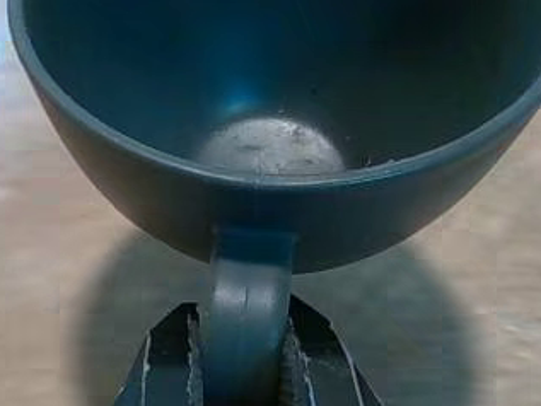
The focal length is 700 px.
Which is further into the scene, the dark cup at (292, 36) or point (316, 347)? Answer in JSON.
Answer: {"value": "dark cup at (292, 36)"}
What's the camera depth reading for point (253, 400) in mm? Answer in JSON.
Answer: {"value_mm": 89}
How far apart, point to point, are point (360, 110) and the dark cup at (292, 36) in mm? Answer in JSON.
Answer: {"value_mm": 24}
